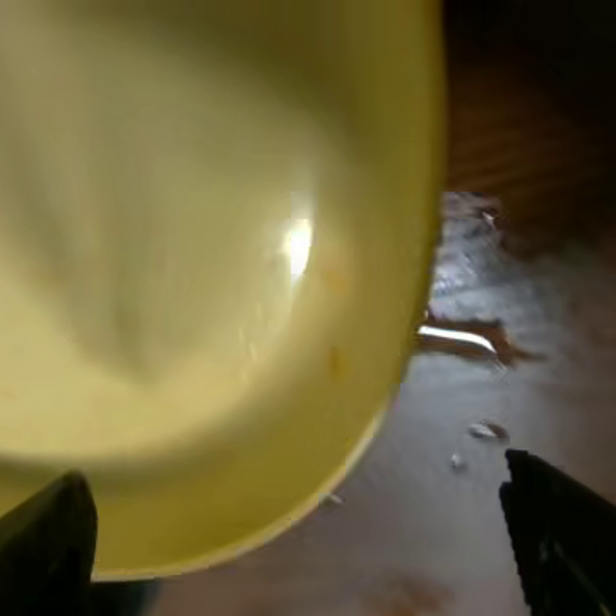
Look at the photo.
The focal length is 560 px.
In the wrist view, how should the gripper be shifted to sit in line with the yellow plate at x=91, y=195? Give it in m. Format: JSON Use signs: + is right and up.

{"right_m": -0.038, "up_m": 0.045}

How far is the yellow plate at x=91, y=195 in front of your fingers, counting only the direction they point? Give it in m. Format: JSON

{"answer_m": 0.036}

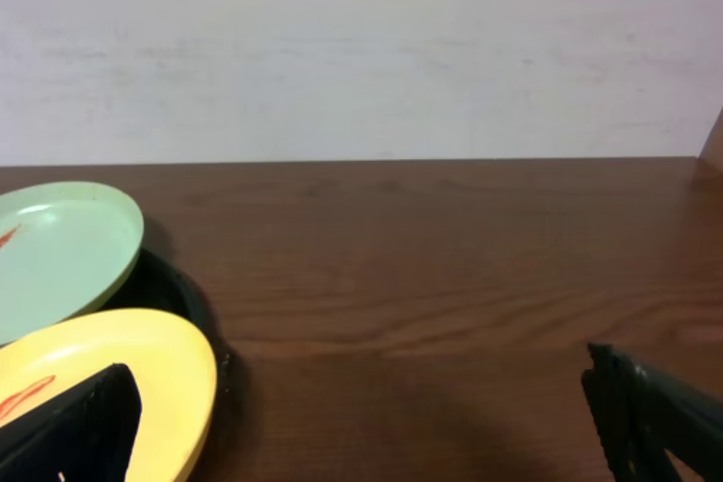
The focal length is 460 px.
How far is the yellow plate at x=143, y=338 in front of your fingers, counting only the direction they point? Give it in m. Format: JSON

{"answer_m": 0.167}

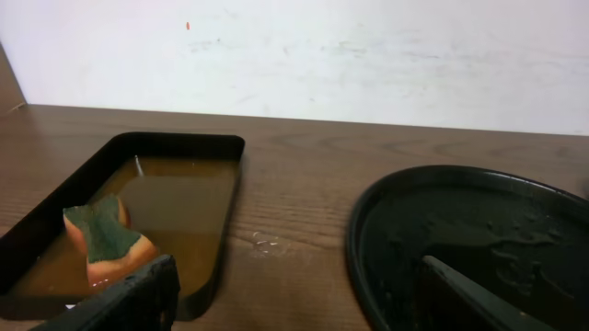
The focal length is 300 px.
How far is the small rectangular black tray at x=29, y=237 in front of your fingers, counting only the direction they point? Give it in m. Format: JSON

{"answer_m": 0.148}

